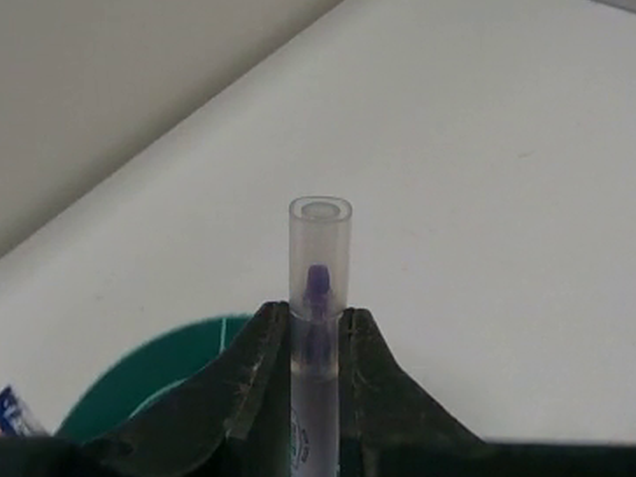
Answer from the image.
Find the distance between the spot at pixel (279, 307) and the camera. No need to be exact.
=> 0.15 metres.
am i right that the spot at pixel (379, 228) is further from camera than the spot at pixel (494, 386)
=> Yep.
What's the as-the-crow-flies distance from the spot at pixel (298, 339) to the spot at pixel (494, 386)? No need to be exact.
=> 0.24 metres.
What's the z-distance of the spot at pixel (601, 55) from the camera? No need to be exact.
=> 0.51 metres.
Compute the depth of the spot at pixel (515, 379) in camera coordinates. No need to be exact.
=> 0.36 metres.
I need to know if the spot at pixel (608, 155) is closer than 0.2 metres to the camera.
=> Nope.
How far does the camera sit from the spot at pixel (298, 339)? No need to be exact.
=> 0.15 metres.
